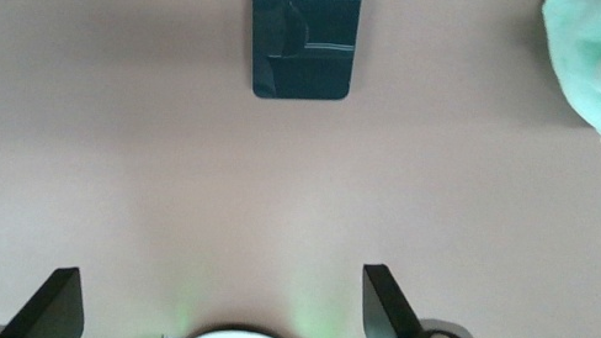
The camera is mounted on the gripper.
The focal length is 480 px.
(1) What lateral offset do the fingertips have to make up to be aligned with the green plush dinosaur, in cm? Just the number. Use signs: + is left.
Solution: -20.4
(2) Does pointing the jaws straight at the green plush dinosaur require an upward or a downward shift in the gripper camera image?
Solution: up
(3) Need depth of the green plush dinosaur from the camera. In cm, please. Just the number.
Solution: 26.6
